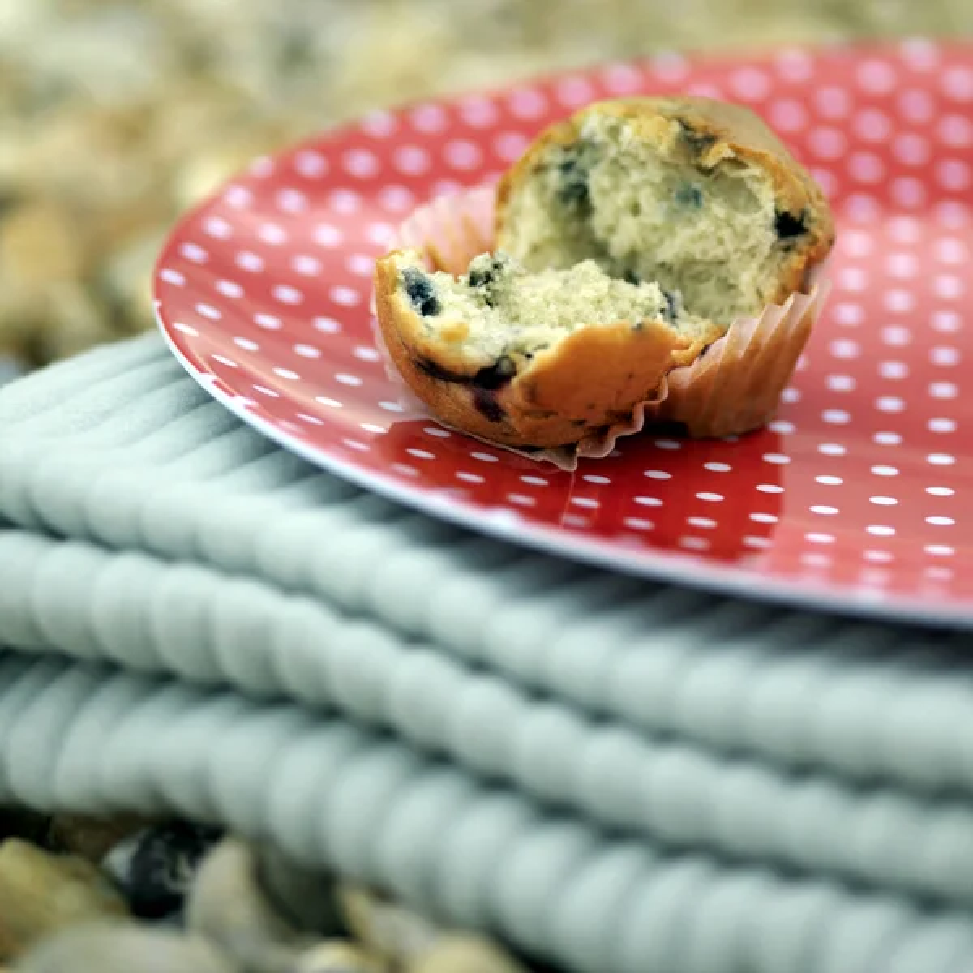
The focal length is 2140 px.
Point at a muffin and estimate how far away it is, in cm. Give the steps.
Pixel: (617, 282)
Endpoints: (399, 370), (824, 201)
Size in the image = √((824 − 399)² + (370 − 201)²) = 457 px
Physical size ≈ 8.8 cm
Distance = focal length × physical size / size in the image = 2140 × 8.8 / 457 = 41.2 cm
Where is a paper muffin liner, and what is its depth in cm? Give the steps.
Pixel: (680, 394)
Endpoints: (391, 248), (780, 394)
Size in the image = √((780 − 391)² + (394 − 248)²) = 415 px
Physical size ≈ 8.0 cm
Distance = focal length × physical size / size in the image = 2140 × 8.0 / 415 = 41.3 cm
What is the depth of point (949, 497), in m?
0.39
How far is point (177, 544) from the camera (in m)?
0.35
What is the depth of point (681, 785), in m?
0.32
